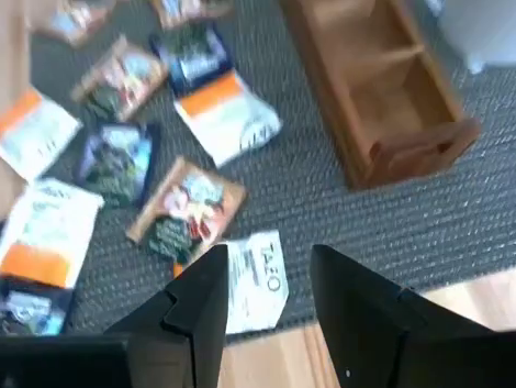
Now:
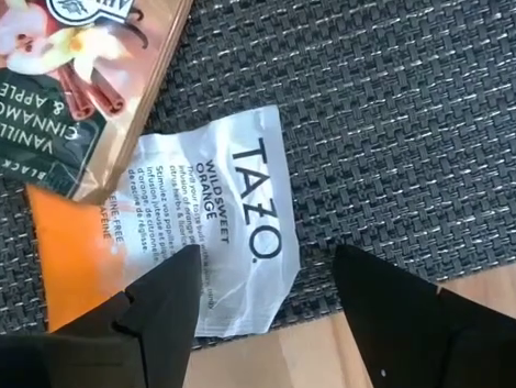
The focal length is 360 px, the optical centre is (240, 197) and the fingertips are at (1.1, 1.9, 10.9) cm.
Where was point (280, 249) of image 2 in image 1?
[279, 287]
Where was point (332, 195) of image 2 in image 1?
[302, 271]
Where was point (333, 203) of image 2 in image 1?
[303, 275]
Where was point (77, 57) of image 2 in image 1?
[196, 213]
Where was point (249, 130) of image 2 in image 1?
[266, 238]
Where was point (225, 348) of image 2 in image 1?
[253, 342]
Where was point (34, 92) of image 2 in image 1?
[178, 224]
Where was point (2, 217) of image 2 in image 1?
[162, 273]
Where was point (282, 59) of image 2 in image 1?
[282, 215]
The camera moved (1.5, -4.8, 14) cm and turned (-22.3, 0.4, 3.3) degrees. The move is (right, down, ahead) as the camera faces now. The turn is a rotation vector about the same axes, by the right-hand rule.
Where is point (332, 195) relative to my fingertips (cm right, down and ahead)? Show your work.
Same point in image 1: (302, 271)
Lens distortion: small
With the camera's turn undone = (302, 271) rotated by (22.3, -0.4, -3.3) degrees = (299, 126)
Disparity in y = 126 - 195 = -69 px
Pixels from centre = 126 - 197 = -71 px
Depth = (focal length * move down - pixels from centre * move ahead) / disparity = (360 * (-4.8) - (-71) * 14) / (-69) = (-1728 - (-994)) / (-69) = -734 / (-69) = 10.6 cm
Right of the camera = (x - centre x) * depth / focal length = (332 - 240) * 10.6 / 360 = 2.7 cm
Down from the camera = (y - centre y) * depth / focal length = (195 - 197) * 10.6 / 360 = -0.1 cm
Offset = (right, down, depth) - fingertips = (2.7, -0.1, 10.6) - (1.1, 1.9, 10.9) = (1.6, -2.0, -0.3) cm
Would the fingertips close on that exact spot? no
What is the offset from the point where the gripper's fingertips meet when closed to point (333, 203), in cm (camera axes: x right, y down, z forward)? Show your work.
Same point in image 1: (303, 275)
Lens distortion: small
With the camera's turn undone = (303, 275) rotated by (22.3, -0.4, -3.3) degrees = (300, 129)
Disparity in y = 129 - 203 = -74 px
Pixels from centre = 129 - 197 = -68 px
Depth = (focal length * move down - pixels from centre * move ahead) / disparity = (360 * (-4.8) - (-68) * 14) / (-74) = (-1728 - (-952)) / (-74) = -776 / (-74) = 10.5 cm
Right of the camera = (x - centre x) * depth / focal length = (333 - 240) * 10.5 / 360 = 2.7 cm
Down from the camera = (y - centre y) * depth / focal length = (203 - 197) * 10.5 / 360 = 0.2 cm
Offset = (right, down, depth) - fingertips = (2.7, 0.2, 10.5) - (1.1, 1.9, 10.9) = (1.6, -1.7, -0.4) cm
Would the fingertips close on that exact spot? maybe
